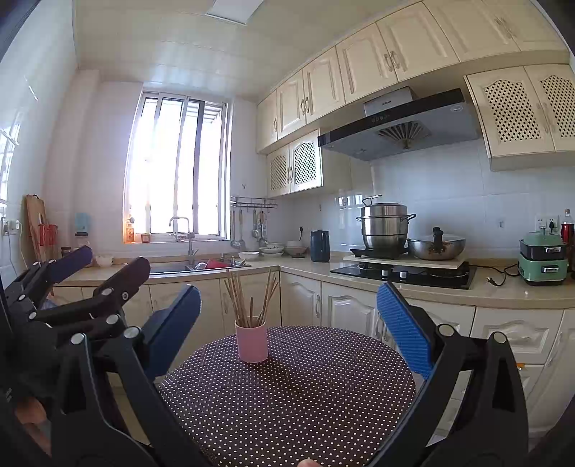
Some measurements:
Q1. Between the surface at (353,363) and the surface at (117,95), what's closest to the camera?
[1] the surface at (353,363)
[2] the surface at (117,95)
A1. [1] the surface at (353,363)

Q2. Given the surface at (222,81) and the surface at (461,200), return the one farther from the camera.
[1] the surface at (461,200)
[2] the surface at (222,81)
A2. [2] the surface at (222,81)

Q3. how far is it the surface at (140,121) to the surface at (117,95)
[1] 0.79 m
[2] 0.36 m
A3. [2] 0.36 m

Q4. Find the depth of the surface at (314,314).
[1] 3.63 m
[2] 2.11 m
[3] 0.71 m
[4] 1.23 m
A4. [4] 1.23 m

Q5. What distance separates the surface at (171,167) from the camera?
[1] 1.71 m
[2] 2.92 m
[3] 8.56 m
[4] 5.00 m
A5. [1] 1.71 m

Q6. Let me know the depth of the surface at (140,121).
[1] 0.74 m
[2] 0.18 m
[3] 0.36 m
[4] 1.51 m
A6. [4] 1.51 m

